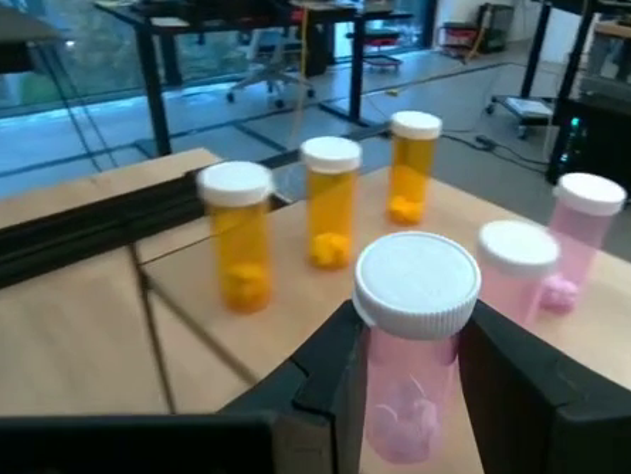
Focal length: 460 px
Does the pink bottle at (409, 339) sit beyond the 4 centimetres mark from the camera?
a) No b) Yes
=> b) Yes
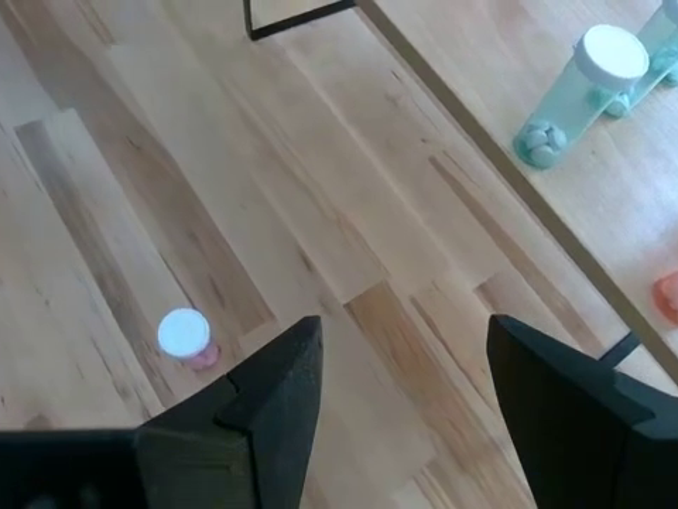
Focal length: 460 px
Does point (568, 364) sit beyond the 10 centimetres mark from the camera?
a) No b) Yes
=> a) No
